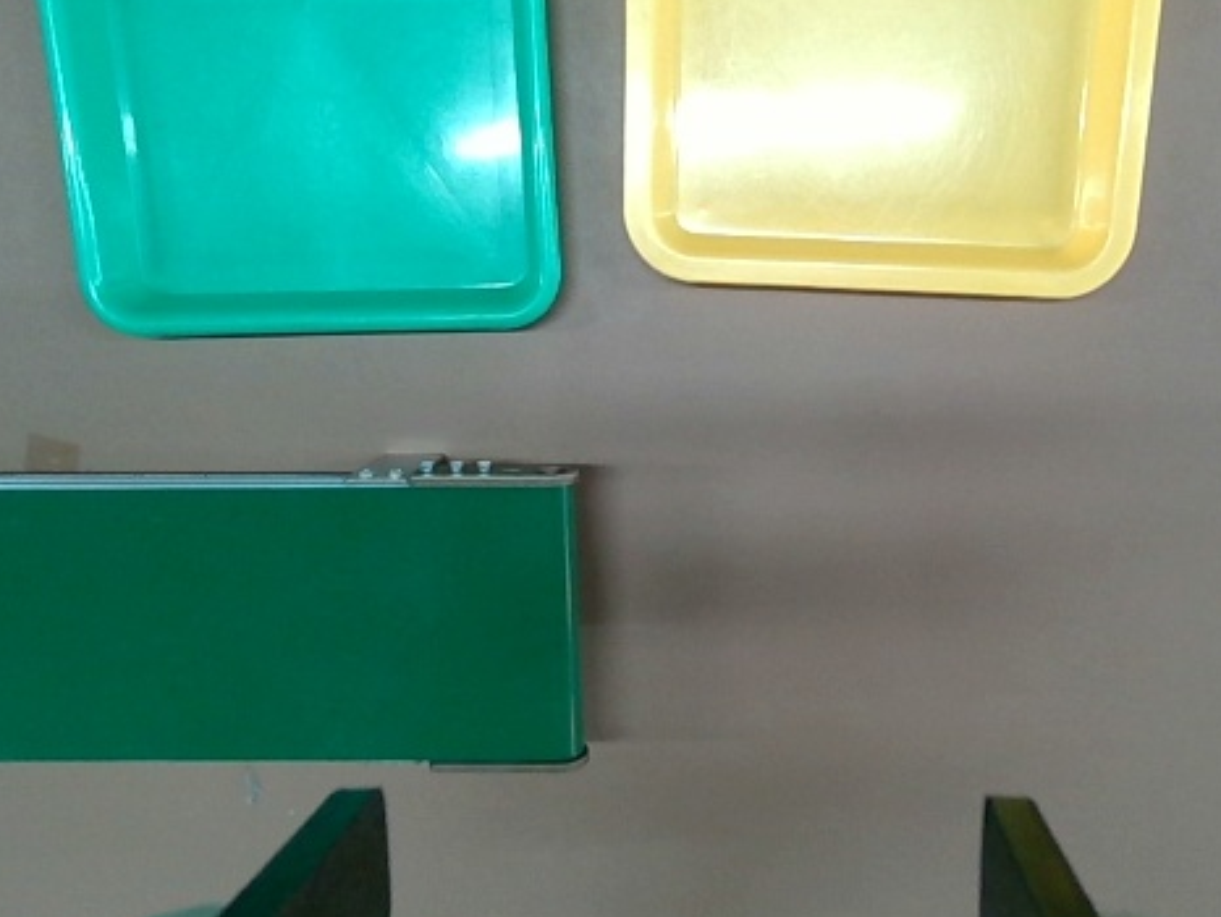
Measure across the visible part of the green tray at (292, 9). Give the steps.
Physical span ≈ 24.9 cm
Edge pixels: (53, 78), (545, 69)
Span in the image = √((545 − 53)² + (78 − 69)²) = 492 px
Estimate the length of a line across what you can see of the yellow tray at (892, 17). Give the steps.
Physical span ≈ 26.3 cm
Edge pixels: (630, 53), (1151, 59)
Span in the image = √((1151 − 630)² + (59 − 53)²) = 521 px
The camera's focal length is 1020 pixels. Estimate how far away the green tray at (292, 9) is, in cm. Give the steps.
Depth = focal length × physical span ÷ span in the image = 1020 × 24.9 ÷ 492 = 51.6 cm
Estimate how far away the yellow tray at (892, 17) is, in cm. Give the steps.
Depth = focal length × physical span ÷ span in the image = 1020 × 26.3 ÷ 521 = 51.5 cm
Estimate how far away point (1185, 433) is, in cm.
57.0
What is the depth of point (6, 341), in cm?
55.6
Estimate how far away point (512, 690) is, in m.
0.53
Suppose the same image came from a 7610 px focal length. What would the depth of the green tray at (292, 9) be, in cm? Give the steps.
Depth = focal length × physical span ÷ span in the image = 7610 × 24.9 ÷ 492 = 385.1 cm
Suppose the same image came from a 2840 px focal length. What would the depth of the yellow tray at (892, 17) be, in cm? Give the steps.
Depth = focal length × physical span ÷ span in the image = 2840 × 26.3 ÷ 521 = 143.4 cm
